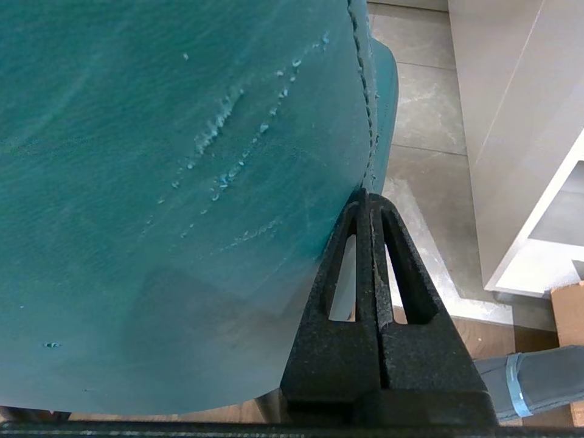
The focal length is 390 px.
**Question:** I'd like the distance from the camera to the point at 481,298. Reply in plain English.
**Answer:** 0.893 meters, roughly.

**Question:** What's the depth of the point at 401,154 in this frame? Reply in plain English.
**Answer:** The point at 401,154 sits about 1.260 meters away.

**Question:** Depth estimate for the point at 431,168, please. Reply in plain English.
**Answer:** Somewhere near 1.214 meters.

